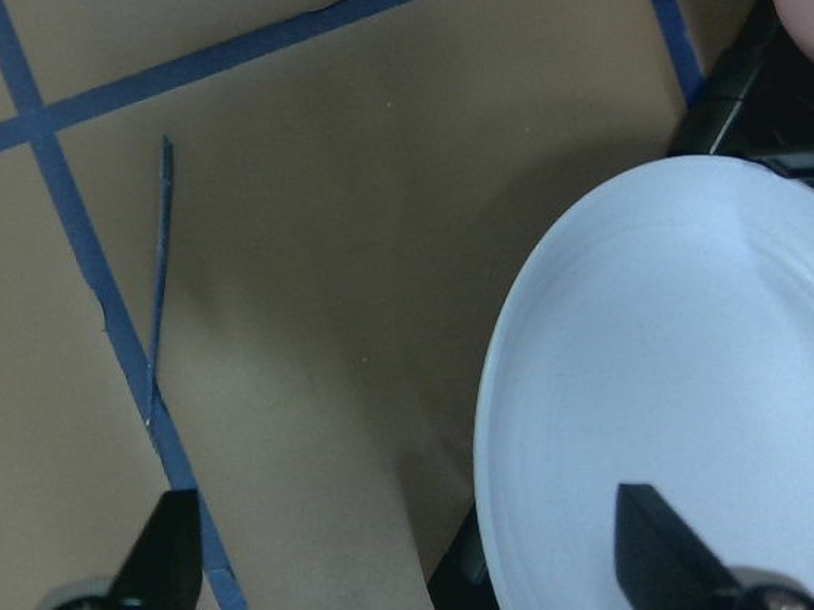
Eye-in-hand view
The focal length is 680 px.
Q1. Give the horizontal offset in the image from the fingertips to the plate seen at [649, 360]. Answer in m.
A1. Right: 0.096 metres

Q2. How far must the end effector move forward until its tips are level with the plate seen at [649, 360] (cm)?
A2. About 8.9 centimetres

